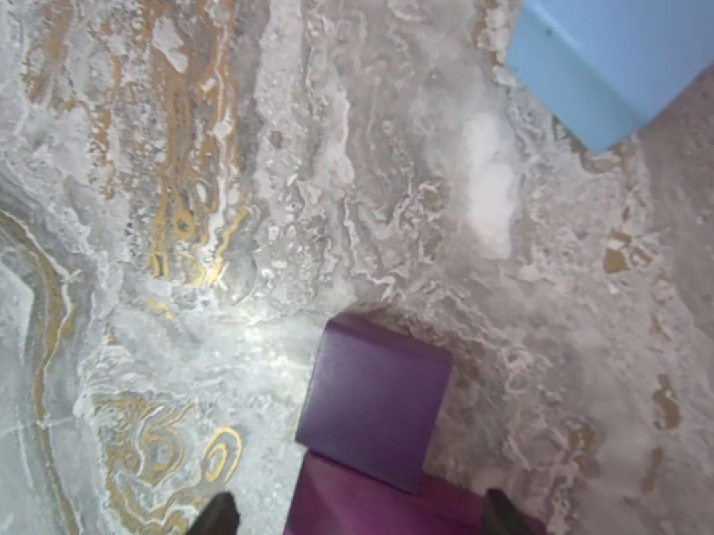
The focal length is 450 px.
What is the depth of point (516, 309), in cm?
11.1
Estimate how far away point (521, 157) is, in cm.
11.0
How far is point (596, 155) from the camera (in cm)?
10.6
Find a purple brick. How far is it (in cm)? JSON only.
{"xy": [380, 376], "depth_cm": 10.3}
